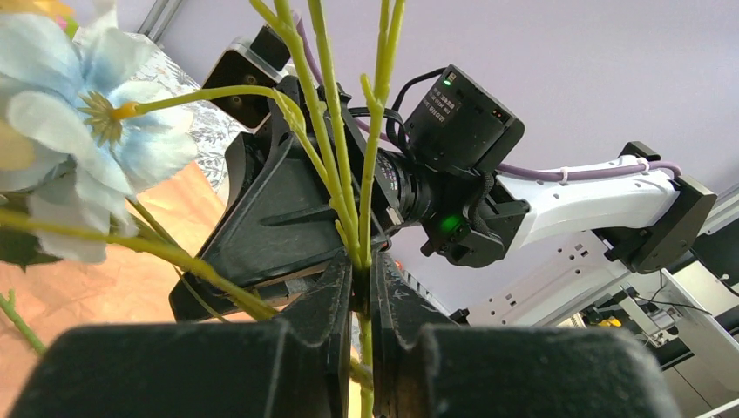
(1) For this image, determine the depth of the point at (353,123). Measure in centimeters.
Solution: about 20.5 cm
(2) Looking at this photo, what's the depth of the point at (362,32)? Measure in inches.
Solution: about 28.0 in
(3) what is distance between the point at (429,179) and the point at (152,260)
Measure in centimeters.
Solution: about 28.5 cm
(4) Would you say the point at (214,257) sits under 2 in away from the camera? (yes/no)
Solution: no
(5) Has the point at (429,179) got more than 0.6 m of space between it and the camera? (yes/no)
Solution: no
